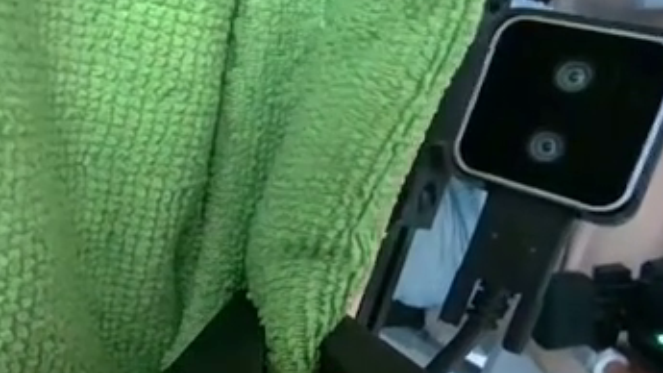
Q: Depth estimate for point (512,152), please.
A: Looks like 21.2 cm.
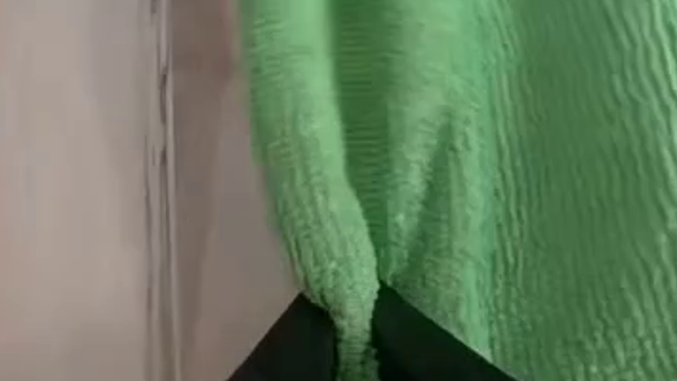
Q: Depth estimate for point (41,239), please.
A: Looks like 11.3 cm.
